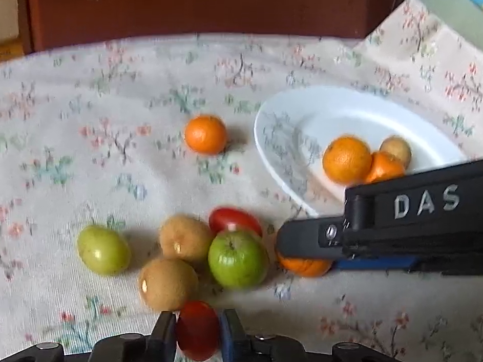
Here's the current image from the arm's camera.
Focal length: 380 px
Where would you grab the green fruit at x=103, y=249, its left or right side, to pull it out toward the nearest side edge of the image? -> left
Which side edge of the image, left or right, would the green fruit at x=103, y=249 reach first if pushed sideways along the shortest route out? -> left
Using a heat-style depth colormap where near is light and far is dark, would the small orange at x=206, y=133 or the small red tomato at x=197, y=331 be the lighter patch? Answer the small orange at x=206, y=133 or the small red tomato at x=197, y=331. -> the small red tomato
